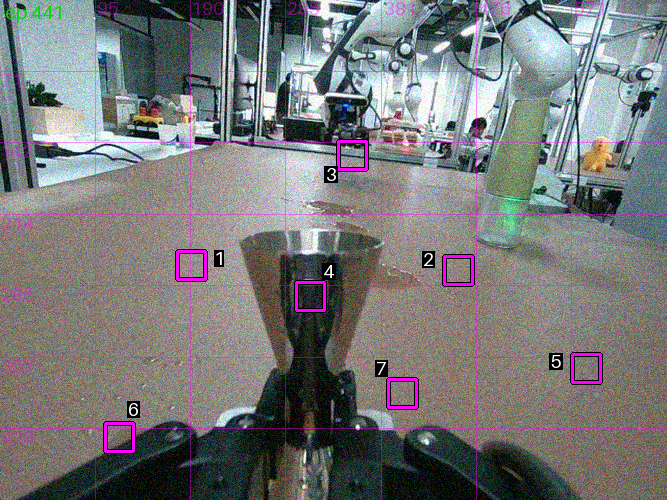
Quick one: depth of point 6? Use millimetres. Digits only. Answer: 217
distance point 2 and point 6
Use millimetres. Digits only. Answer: 426
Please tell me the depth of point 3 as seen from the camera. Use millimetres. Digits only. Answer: 2336
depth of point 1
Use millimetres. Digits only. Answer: 453
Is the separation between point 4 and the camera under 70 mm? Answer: no
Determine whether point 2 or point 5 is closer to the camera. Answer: point 5
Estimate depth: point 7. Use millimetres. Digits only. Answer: 281
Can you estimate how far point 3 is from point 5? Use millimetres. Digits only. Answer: 2110
